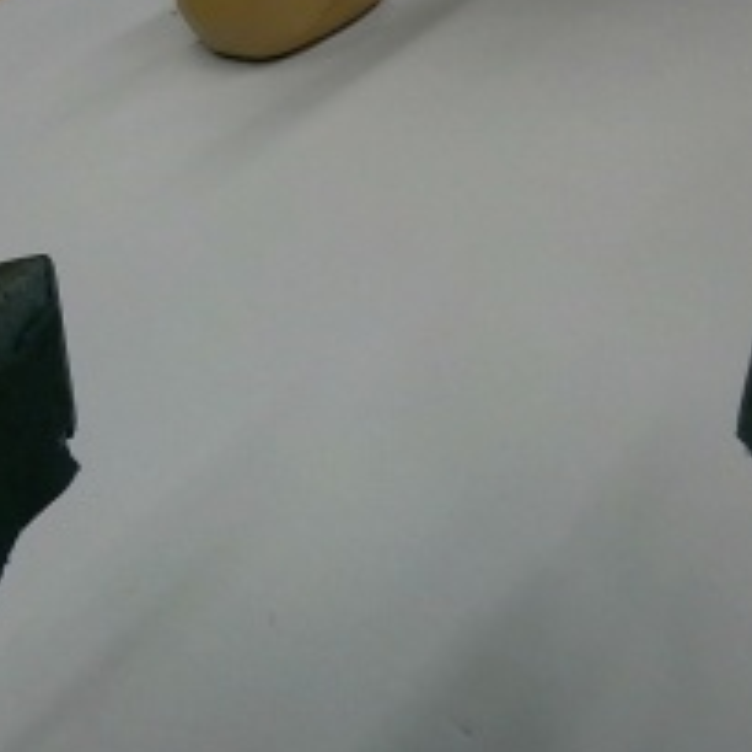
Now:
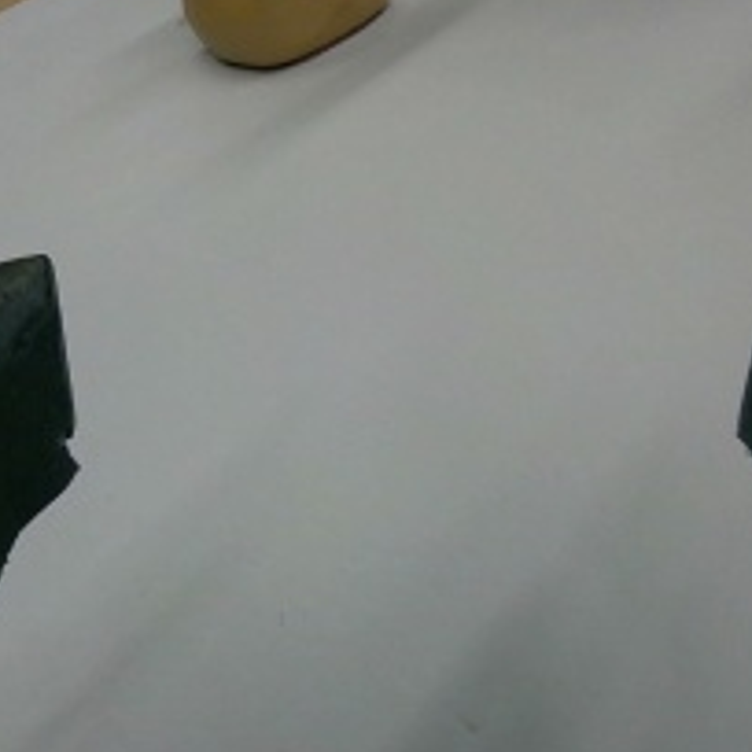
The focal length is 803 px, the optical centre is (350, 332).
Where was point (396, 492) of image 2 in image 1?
[391, 489]
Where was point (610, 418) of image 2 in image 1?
[607, 415]
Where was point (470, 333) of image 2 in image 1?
[465, 329]
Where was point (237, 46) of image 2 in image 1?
[230, 37]
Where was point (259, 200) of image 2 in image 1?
[253, 194]
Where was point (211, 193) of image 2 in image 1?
[205, 186]
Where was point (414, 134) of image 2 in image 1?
[410, 128]
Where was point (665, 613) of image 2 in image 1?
[663, 612]
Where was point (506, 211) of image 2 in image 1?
[502, 206]
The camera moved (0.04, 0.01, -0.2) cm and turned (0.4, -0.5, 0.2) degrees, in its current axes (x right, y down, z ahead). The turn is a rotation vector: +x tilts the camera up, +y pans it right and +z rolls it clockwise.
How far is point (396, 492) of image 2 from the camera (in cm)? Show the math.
Same point in image 1: (391, 489)
Lens distortion: small
With the camera's turn undone = (391, 489) rotated by (-0.4, 0.5, -0.2) degrees = (399, 495)
Parallax in x = 399 − 396 = 3 px, too small to triangulate
Depth ≈ 16.3 cm
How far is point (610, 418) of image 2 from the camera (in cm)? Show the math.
Same point in image 1: (607, 415)
Lens distortion: small
With the camera's turn undone = (607, 415) rotated by (-0.4, 0.5, -0.2) degrees = (615, 420)
Parallax in x = 615 − 610 = 5 px, too small to triangulate
Depth ≈ 16.7 cm
